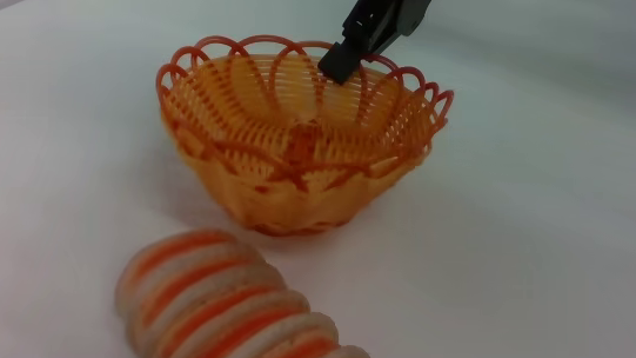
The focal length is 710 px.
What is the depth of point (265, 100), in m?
0.403
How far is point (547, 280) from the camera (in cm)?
32.9
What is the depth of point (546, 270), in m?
0.336
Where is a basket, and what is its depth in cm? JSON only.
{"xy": [294, 191], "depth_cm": 29.5}
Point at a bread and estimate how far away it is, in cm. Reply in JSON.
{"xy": [232, 319], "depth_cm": 24.7}
